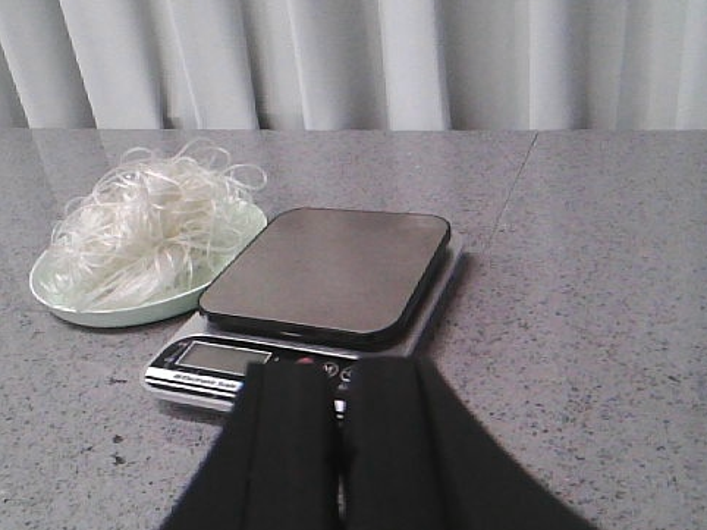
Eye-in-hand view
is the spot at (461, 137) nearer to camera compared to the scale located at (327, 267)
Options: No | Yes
No
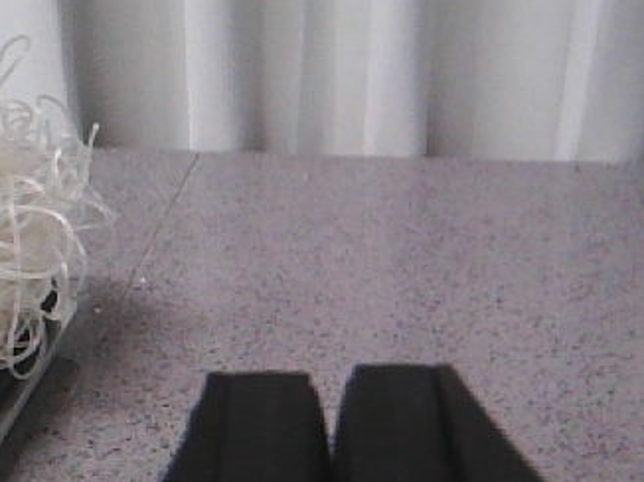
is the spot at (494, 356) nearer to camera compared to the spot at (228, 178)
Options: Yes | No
Yes
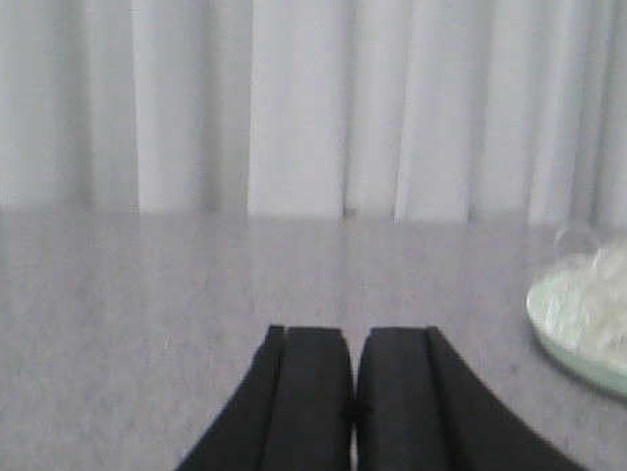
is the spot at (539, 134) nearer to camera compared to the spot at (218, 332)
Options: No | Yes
No
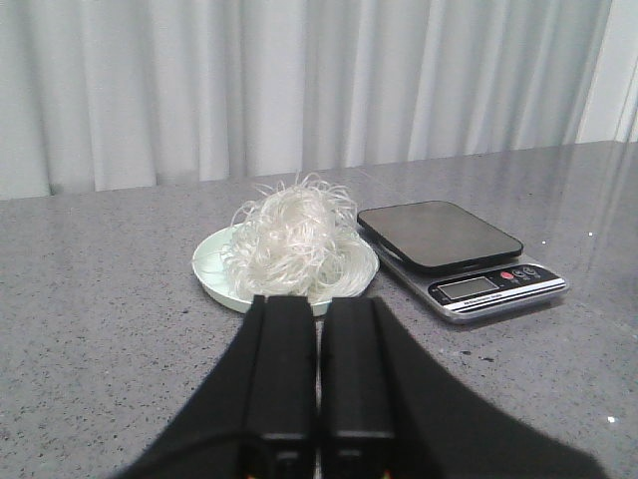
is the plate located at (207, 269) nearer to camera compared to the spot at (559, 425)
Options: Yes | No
No
